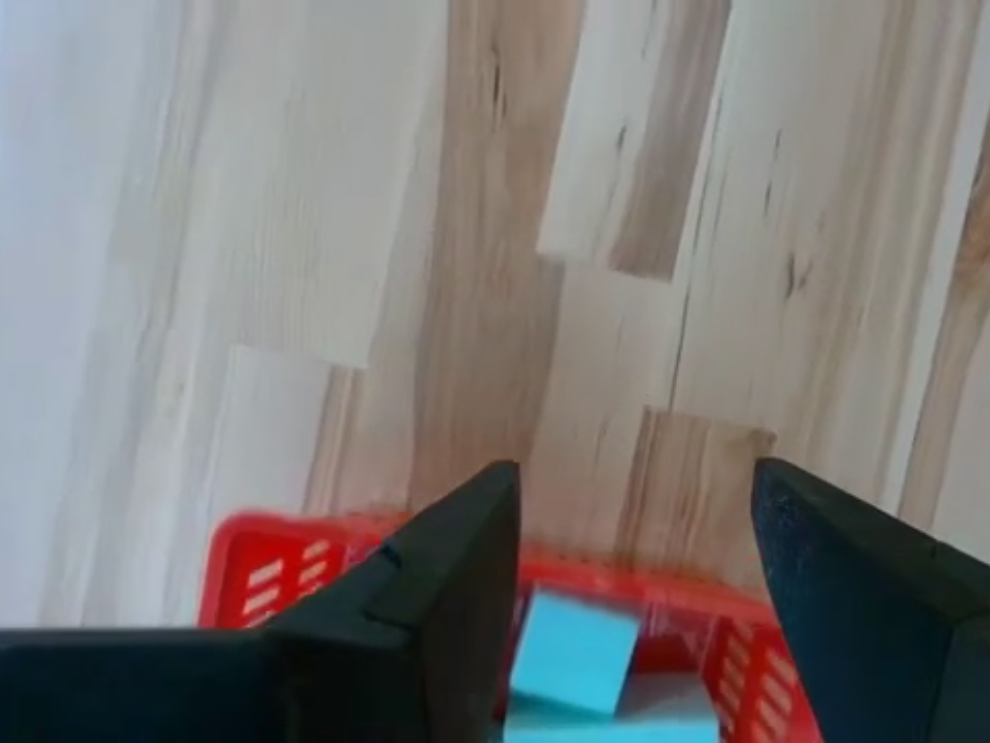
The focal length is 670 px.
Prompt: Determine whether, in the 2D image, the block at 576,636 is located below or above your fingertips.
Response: In the 2D image, the block at 576,636 is below the fingertips.

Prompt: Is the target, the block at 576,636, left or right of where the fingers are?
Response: Confirmed: left.

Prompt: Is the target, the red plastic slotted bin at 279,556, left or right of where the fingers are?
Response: Confirmed: left.

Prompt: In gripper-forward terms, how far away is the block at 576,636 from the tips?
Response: Around 4.9 centimeters to go.

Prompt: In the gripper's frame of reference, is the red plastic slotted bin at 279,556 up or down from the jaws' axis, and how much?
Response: Go 4.8 centimeters down.

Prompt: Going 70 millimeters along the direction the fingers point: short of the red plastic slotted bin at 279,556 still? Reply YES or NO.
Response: NO

